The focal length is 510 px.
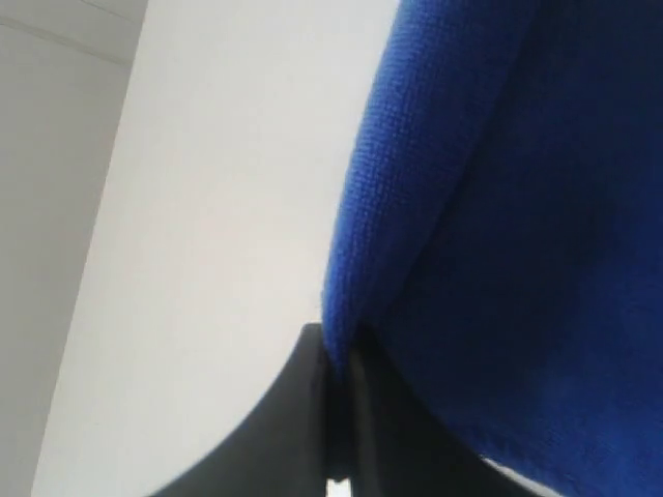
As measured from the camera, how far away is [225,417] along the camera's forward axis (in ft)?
0.868

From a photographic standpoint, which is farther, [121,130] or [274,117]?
[121,130]

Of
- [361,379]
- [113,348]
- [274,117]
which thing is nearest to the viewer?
[361,379]

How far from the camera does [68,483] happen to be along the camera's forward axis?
0.393 m

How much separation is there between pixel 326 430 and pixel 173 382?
241mm

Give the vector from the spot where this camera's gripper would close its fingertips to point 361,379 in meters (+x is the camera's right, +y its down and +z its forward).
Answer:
(0.004, -0.005, -0.030)

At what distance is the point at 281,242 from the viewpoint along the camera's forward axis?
0.825ft

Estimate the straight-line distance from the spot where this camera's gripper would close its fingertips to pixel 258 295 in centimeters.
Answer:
14.4

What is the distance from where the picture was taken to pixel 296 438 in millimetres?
72

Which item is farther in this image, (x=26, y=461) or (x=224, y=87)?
(x=26, y=461)

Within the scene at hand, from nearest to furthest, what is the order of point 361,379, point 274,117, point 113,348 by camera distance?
1. point 361,379
2. point 274,117
3. point 113,348

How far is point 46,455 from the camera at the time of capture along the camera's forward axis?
43.2cm

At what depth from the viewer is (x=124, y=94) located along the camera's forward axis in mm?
417

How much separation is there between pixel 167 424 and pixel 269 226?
0.141m

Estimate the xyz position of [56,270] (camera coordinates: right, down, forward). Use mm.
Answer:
(-221, 36, 416)

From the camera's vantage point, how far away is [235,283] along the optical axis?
275 mm

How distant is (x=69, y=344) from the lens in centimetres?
42.8

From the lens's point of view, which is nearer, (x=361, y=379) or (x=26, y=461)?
(x=361, y=379)

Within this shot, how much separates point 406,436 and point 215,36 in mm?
305

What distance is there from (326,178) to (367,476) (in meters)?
0.176

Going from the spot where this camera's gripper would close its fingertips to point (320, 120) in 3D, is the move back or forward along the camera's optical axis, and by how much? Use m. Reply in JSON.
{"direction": "forward", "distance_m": 0.122}

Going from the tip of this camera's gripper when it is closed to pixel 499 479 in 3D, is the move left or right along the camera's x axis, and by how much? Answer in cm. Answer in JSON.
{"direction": "right", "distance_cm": 1.9}

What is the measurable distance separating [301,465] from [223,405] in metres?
0.218

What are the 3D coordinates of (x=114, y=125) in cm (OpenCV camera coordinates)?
(-17.5, -8.1, 41.8)

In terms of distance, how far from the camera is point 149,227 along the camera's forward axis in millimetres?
356

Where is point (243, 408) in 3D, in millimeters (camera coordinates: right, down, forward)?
(-42, 90, 252)

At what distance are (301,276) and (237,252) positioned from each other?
0.181 ft
